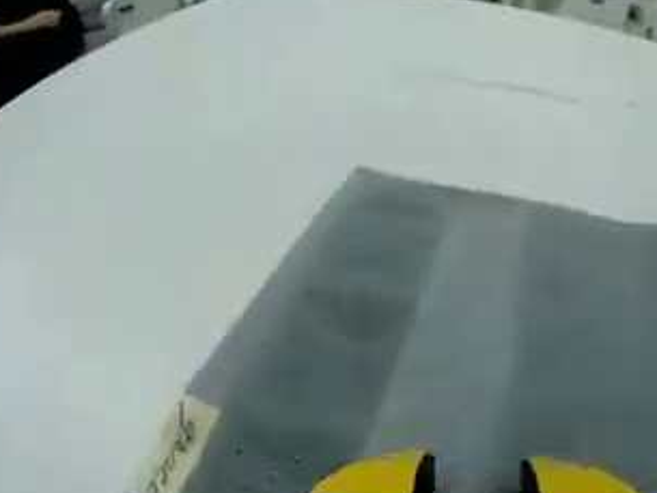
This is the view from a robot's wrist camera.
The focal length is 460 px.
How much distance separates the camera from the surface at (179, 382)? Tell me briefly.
It's about 0.150 m away.
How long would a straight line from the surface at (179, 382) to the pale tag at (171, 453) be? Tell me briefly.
Close to 0.027 m.
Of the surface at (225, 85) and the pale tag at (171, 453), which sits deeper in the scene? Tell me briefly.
The surface at (225, 85) is deeper.
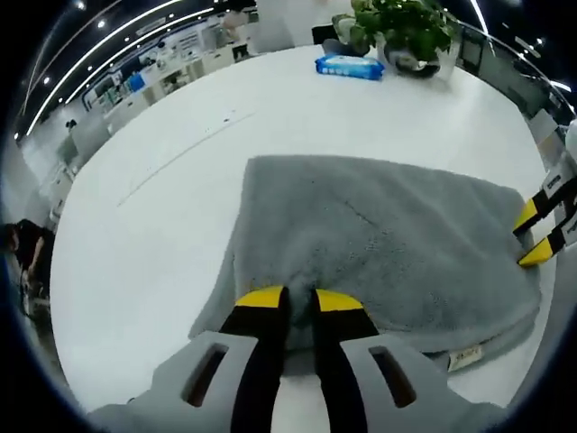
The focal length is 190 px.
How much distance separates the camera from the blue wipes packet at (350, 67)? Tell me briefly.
It's about 0.344 m away.
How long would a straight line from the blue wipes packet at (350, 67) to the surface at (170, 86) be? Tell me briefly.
Close to 4.369 m.
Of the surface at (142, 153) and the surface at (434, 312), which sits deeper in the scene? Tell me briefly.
The surface at (142, 153) is deeper.
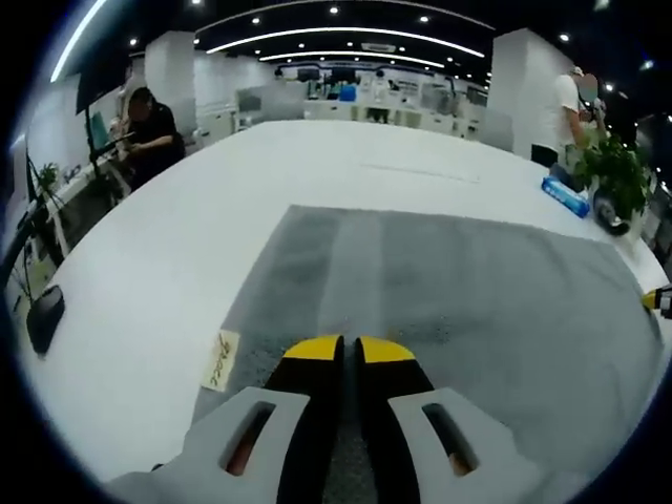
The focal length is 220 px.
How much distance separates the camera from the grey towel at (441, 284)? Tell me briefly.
It's about 0.155 m away.
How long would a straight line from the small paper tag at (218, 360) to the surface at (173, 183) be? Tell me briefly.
Close to 0.381 m.
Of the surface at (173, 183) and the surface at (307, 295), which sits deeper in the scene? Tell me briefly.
The surface at (173, 183) is deeper.
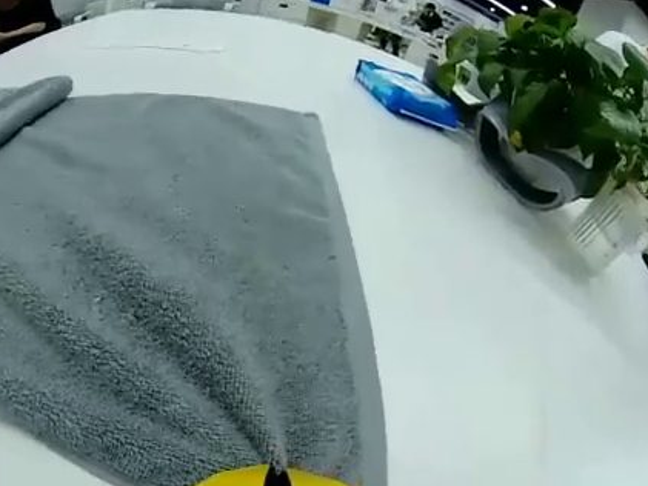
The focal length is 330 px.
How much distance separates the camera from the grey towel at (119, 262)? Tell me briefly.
It's about 0.132 m away.
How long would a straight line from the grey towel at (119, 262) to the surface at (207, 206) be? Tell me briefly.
Close to 0.061 m.
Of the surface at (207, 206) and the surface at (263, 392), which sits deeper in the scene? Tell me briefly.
The surface at (207, 206) is deeper.
